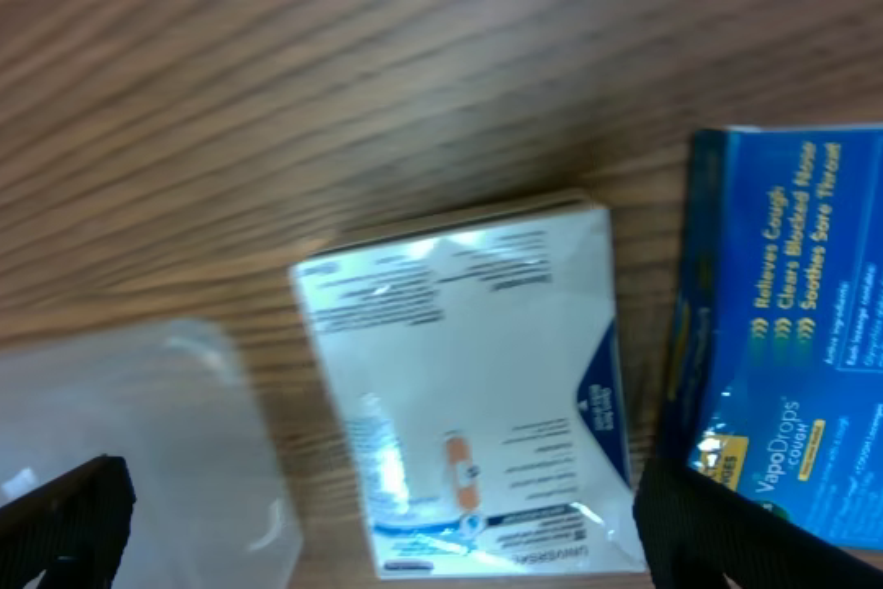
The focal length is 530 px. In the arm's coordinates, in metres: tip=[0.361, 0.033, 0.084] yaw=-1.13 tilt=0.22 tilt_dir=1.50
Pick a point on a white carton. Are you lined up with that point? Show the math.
White carton: at (458, 301)
Where the gripper would land: (413, 363)
Error right in the picture ≈ 0.011 m
Error up in the picture ≈ 0.018 m
Picture right, in the arm's axes = (cos(yaw), sin(yaw)) = (cos(-1.13), sin(-1.13)) = (0.427, -0.904)
Picture up, in the arm's axes = (-sin(yaw), cos(yaw)) = (0.904, 0.427)
Move = error right · picture right + error up · picture up = 0.011 · (0.427, -0.904) + 0.018 · (0.904, 0.427) = (0.021, -0.002) m
New position = tip + move = (0.361, 0.033) + (0.021, -0.002) = (0.382, 0.031) m
Length of the move = √(0.021² + (-0.002)²) = 0.021 m
Lined up (within 0.02 m)? 0.021 ≥ 0.02, so no
